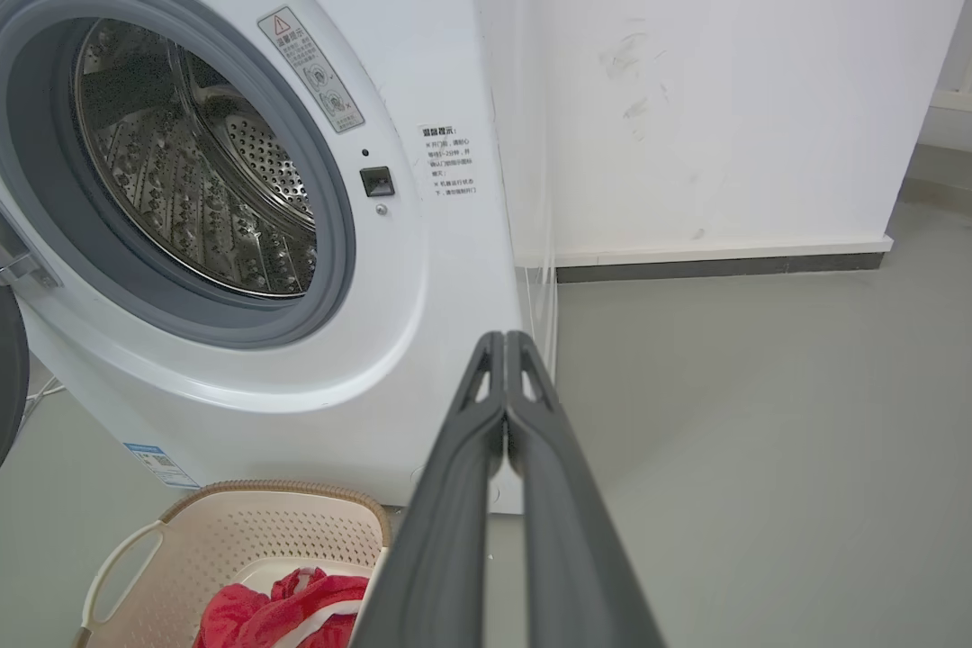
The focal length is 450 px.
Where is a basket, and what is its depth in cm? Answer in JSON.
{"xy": [222, 531], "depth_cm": 56.9}
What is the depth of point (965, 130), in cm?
111.4
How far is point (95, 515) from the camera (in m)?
0.720
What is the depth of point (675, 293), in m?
0.954
